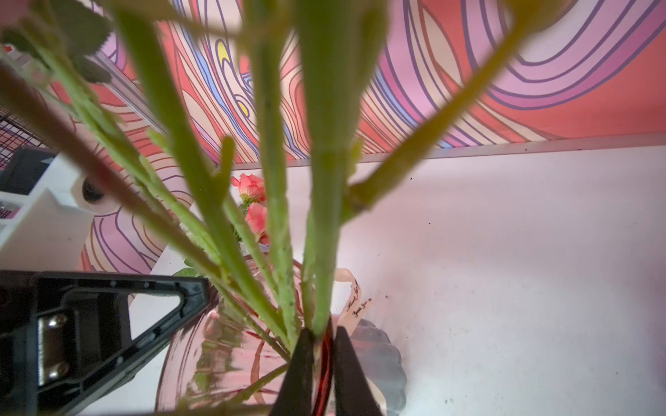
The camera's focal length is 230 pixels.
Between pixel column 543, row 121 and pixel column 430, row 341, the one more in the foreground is pixel column 430, row 341.
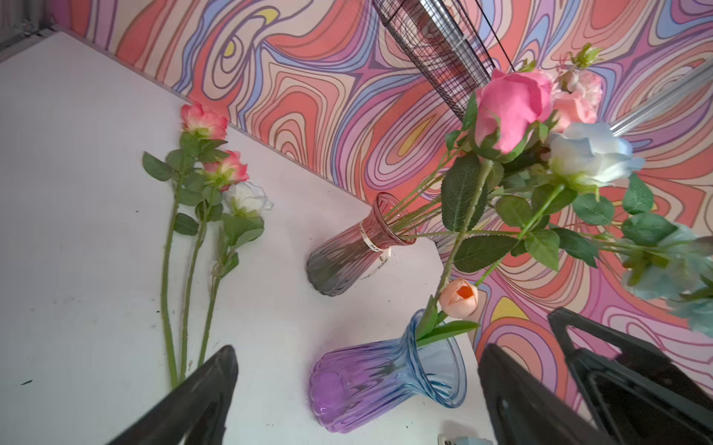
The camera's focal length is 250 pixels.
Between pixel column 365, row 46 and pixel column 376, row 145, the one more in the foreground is pixel column 365, row 46.
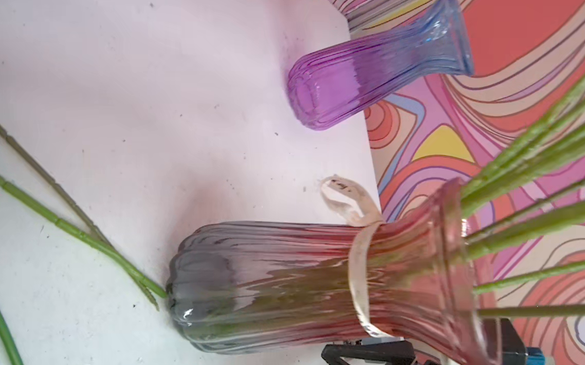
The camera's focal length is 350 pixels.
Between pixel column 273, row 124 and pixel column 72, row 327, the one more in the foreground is pixel column 72, row 327.
